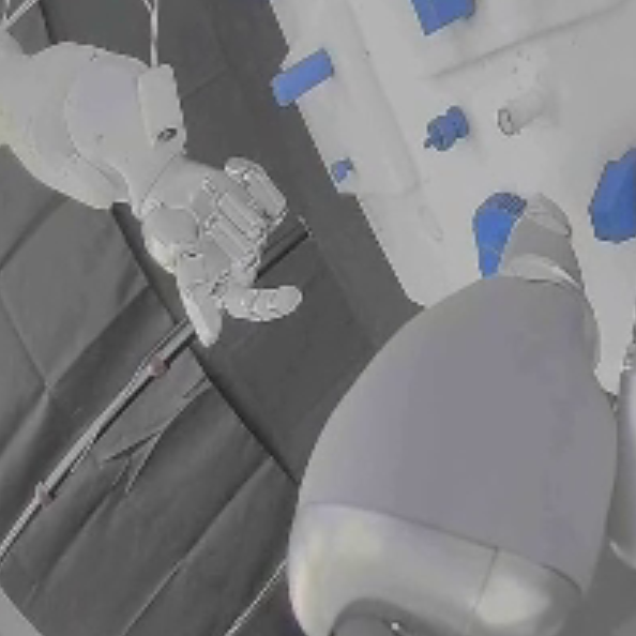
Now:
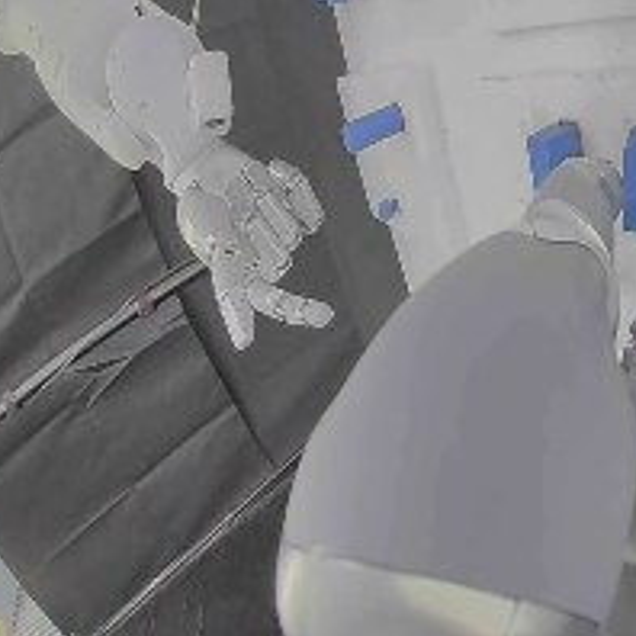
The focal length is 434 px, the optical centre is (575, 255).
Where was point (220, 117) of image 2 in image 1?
[171, 126]
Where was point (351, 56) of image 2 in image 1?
[288, 31]
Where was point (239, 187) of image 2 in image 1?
[203, 198]
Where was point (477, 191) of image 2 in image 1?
[406, 99]
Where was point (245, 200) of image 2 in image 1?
[209, 207]
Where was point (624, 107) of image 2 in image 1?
out of view
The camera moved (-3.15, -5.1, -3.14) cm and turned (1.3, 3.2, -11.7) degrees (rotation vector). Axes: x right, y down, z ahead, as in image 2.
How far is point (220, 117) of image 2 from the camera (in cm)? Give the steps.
Match in image 1: (171, 126)
Lens distortion: too large to triangulate
Depth by eye ≈ 25.9 cm
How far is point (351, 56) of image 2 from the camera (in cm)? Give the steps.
Match in image 1: (288, 31)
Lens distortion: too large to triangulate
Depth by eye ≈ 31.4 cm
